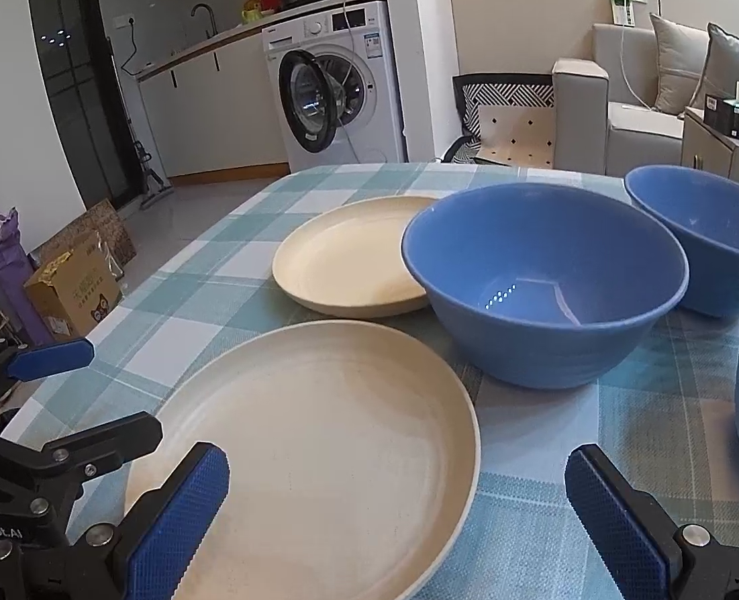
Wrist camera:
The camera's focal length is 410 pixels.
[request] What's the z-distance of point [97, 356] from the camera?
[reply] 0.351m
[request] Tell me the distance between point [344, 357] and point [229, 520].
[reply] 0.125m
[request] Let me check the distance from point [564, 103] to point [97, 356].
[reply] 1.386m
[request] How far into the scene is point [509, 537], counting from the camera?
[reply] 0.166m
